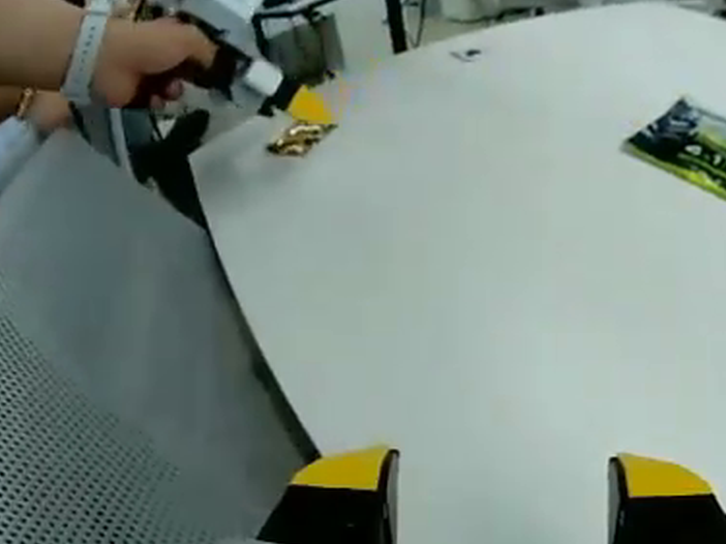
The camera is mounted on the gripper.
closest to lens, pixel [616, 318] or the gold sachet at pixel [301, 140] ... pixel [616, 318]
depth of the green sachet at pixel [695, 148] (cm) ... 25
foreground pick, pixel [626, 318] vs pixel [537, 283] ... pixel [626, 318]
depth reading for pixel [333, 475] (cm) ... 9
